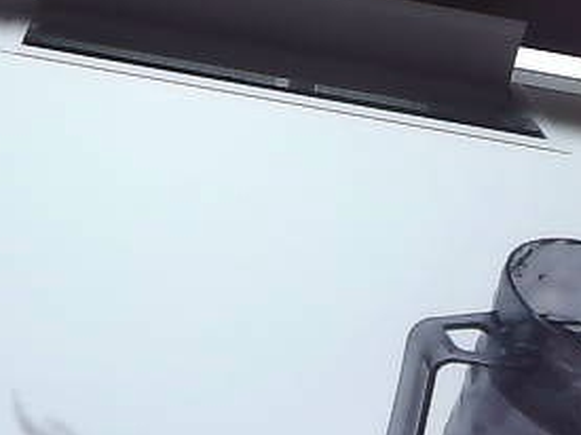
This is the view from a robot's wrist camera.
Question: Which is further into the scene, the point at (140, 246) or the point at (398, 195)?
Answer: point at (398, 195)

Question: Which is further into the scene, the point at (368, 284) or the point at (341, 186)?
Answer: point at (341, 186)

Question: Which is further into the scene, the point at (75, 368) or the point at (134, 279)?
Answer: point at (134, 279)

